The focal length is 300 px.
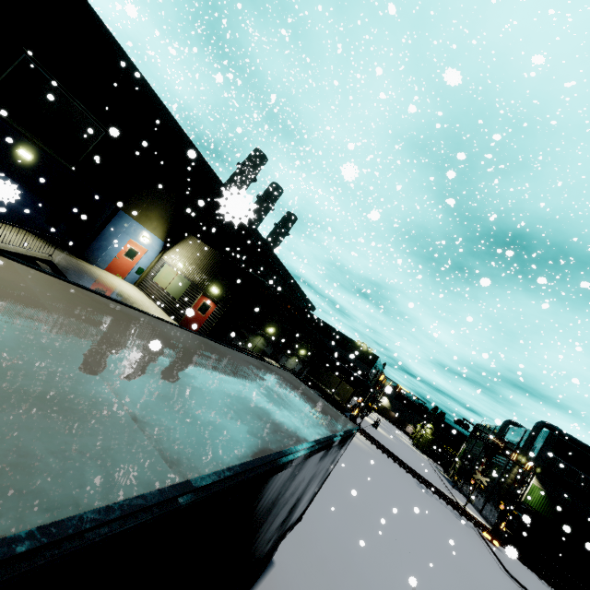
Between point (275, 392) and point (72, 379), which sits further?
point (275, 392)

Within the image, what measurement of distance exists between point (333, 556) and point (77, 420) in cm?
1175

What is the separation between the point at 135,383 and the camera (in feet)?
6.74

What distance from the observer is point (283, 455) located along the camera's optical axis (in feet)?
8.48

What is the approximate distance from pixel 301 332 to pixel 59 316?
23542 mm

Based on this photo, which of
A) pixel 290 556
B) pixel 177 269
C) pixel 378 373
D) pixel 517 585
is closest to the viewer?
pixel 290 556

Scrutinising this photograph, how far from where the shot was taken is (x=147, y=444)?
1.55 m

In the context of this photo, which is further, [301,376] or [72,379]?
[301,376]

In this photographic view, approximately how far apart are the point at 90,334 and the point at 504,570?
115ft

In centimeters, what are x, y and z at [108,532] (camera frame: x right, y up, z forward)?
(-68, -87, 108)

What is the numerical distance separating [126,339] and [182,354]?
81 cm

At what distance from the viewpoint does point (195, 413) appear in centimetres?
226

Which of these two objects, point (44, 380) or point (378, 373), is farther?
point (378, 373)

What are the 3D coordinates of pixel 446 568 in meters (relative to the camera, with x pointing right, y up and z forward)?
(7.98, -14.39, 15.53)

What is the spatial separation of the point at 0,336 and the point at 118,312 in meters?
1.77

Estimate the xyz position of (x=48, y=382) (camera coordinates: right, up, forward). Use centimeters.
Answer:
(-124, -44, 148)

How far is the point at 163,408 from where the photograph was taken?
2.00 metres

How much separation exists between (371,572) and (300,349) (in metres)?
17.6

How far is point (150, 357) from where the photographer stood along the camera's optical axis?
8.89 feet

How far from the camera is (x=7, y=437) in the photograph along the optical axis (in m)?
1.07

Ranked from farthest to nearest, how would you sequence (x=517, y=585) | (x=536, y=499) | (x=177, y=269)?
(x=536, y=499) → (x=517, y=585) → (x=177, y=269)

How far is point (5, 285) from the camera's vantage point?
2115mm

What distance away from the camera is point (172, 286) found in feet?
62.9
